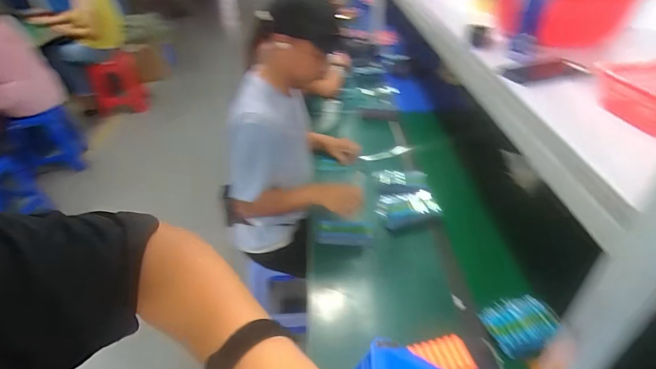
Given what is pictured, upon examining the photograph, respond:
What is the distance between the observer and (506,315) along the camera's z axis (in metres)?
0.846

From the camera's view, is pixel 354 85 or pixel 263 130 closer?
pixel 263 130

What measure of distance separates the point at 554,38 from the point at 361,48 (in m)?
1.305

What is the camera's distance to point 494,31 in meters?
0.954

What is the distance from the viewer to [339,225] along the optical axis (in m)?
1.110

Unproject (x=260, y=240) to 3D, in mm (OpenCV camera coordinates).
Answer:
(-229, 190, 1284)

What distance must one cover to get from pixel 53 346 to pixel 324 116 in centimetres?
146.8

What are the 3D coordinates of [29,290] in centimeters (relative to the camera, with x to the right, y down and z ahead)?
(-21.1, 7.5, 26.7)

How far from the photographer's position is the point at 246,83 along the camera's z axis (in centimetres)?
108.0

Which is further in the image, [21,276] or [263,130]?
[263,130]

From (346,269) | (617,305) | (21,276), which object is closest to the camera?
(21,276)

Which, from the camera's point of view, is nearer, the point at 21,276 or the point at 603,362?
the point at 21,276

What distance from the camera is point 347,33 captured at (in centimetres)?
230.4

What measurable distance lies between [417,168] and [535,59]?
642mm

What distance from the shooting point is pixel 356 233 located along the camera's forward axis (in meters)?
1.083

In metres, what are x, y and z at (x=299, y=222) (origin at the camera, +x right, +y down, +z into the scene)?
(-0.094, 0.126, 1.268)

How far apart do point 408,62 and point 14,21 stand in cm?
227.5

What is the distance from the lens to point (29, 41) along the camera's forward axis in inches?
85.78

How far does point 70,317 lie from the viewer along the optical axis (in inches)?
11.78

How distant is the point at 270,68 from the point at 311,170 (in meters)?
0.420

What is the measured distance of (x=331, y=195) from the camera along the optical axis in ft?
3.456

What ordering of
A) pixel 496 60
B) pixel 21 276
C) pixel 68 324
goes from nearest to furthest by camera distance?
1. pixel 21 276
2. pixel 68 324
3. pixel 496 60

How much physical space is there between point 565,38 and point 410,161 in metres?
0.594
